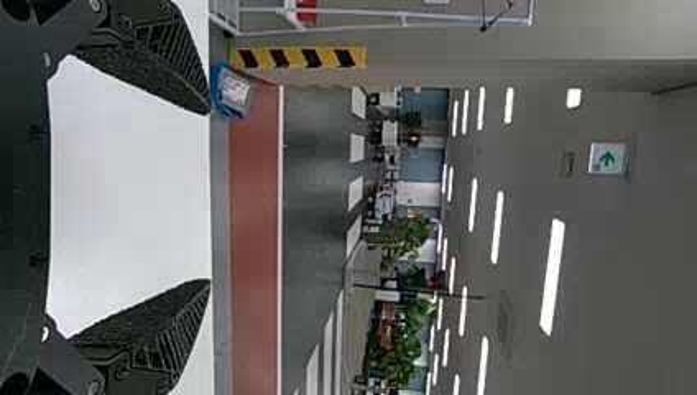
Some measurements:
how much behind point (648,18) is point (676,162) roughly 0.51 meters
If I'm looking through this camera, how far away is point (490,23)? roughly 1.51 meters
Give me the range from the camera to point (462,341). roughly 8.30 meters
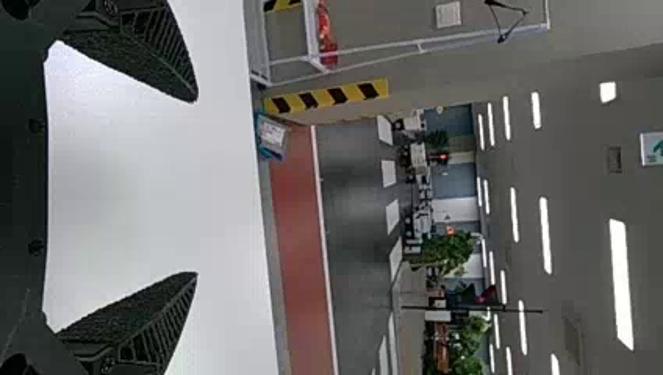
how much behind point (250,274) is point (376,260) roughly 5.01 meters
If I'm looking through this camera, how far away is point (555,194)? roughly 5.07 meters
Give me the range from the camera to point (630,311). roughly 3.19 meters
